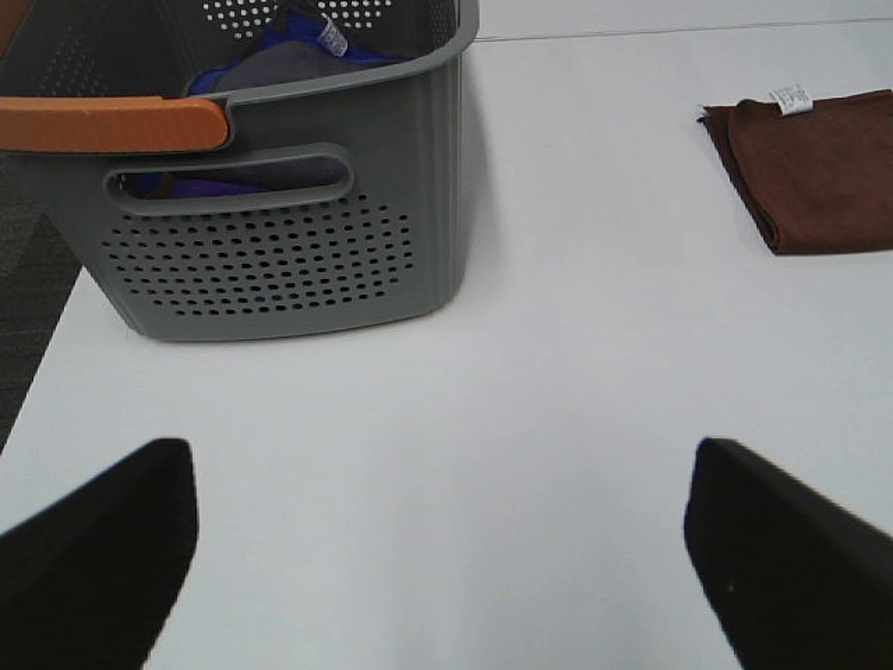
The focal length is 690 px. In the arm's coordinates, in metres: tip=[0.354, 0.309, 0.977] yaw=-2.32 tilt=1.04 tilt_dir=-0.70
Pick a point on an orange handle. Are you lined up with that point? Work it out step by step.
Orange handle: pixel (112, 123)
Going straight down, the gripper lands: below the picture
Offset right in the picture ≈ -0.149 m
Offset up in the picture ≈ 0.203 m
Picture right, in the arm's axes = (cos(yaw), sin(yaw)) = (cos(-2.32), sin(-2.32)) = (-0.681, -0.732)
Picture up, in the arm's axes = (-sin(yaw), cos(yaw)) = (0.732, -0.681)
Move = offset right · picture right + offset up · picture up = -0.149 · (-0.681, -0.732) + 0.203 · (0.732, -0.681) = (0.250, -0.029) m
Goal = tip + move = (0.354, 0.309) + (0.250, -0.029) = (0.604, 0.280) m
Length of the move = √(0.250² + (-0.029)²) = 0.252 m
Lined up (within 0.02 m)? 0.252 ≥ 0.02, so no
